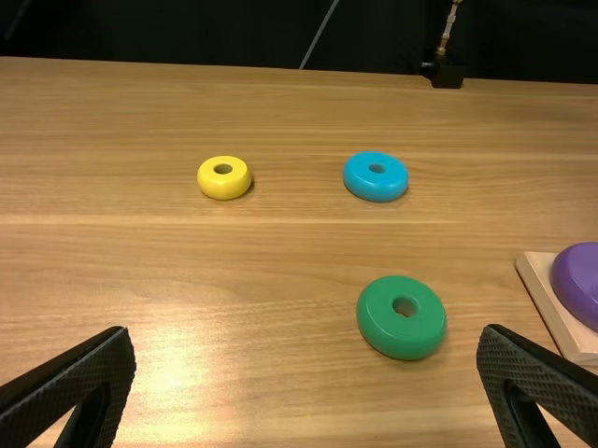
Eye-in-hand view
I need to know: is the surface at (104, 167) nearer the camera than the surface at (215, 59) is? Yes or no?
yes
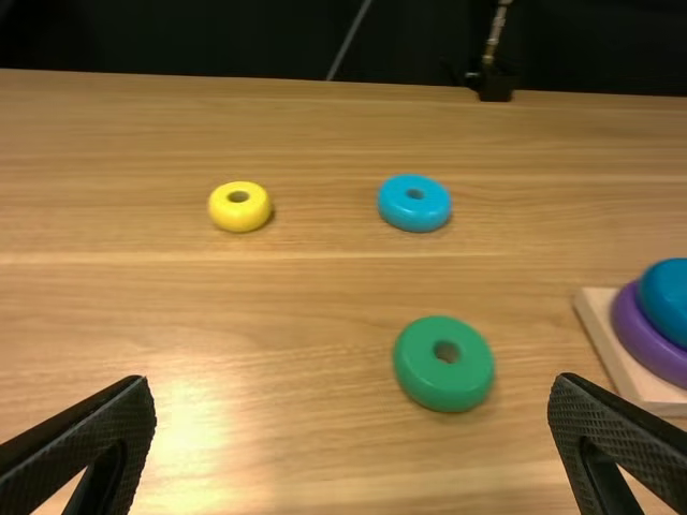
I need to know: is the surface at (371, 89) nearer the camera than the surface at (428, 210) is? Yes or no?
no
